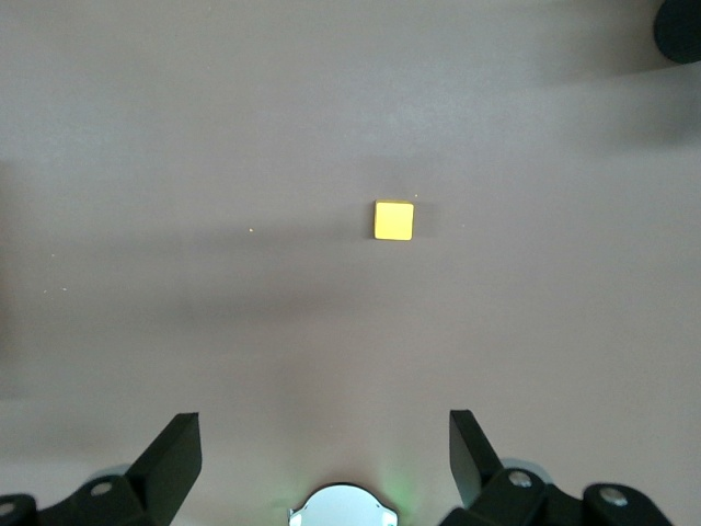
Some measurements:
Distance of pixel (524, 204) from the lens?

Close to 61.2 cm.

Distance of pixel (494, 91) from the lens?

Close to 57.7 cm.

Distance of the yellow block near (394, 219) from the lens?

Close to 57.8 cm.

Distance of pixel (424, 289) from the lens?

Close to 64.8 cm.

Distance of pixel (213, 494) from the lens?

Close to 75.1 cm.

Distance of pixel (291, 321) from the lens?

Close to 66.6 cm.

